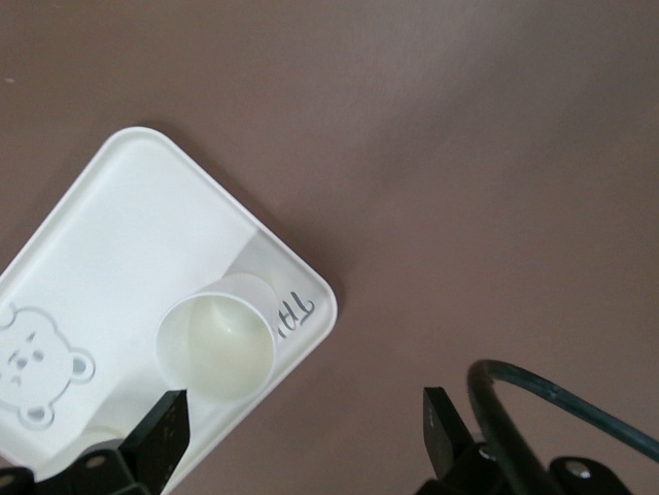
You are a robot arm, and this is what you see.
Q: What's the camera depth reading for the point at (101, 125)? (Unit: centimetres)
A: 30.1 cm.
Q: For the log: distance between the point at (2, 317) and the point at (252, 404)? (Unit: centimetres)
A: 22.3 cm.
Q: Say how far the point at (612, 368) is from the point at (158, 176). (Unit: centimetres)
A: 40.5 cm.
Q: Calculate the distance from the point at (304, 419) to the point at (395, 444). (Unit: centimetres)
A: 8.5 cm.
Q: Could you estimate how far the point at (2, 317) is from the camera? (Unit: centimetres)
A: 33.2 cm.
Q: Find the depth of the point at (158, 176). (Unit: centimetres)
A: 30.5 cm.
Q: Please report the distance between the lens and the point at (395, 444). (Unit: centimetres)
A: 35.3 cm.
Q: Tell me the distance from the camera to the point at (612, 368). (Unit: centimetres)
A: 33.5 cm.
